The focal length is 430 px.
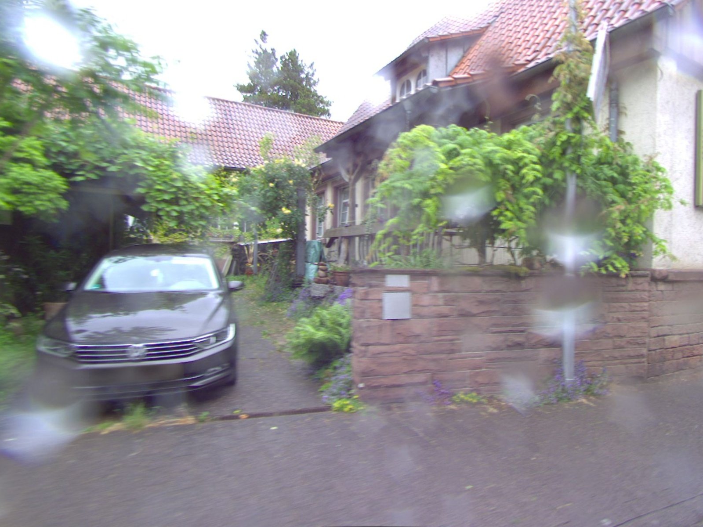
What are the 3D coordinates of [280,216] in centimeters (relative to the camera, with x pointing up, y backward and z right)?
(111, -1083, -174)

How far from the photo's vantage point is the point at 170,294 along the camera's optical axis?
23.1 ft

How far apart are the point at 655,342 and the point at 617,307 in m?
0.81

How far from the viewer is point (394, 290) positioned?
4231 millimetres

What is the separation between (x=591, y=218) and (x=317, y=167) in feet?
30.8

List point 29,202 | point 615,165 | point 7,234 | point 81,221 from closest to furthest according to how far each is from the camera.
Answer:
point 615,165, point 29,202, point 7,234, point 81,221

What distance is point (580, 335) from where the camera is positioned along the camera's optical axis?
489cm

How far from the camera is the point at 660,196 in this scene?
5185mm

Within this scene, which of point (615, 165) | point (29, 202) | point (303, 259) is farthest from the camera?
point (303, 259)

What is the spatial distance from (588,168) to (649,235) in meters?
0.99

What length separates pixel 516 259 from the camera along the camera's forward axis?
6893 millimetres

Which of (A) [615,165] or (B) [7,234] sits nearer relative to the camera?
(A) [615,165]

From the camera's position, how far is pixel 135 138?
715cm

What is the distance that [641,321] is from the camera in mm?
5094

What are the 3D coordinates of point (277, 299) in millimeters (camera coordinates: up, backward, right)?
(-851, -10815, -1813)

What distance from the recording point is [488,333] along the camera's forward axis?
4529mm

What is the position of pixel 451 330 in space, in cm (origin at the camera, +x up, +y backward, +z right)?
(-67, -444, 104)

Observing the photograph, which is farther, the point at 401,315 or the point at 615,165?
the point at 615,165

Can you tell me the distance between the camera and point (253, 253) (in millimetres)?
15650

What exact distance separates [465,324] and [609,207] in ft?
6.30

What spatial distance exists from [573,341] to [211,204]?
6.02 meters

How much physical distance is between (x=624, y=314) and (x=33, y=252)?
8510mm
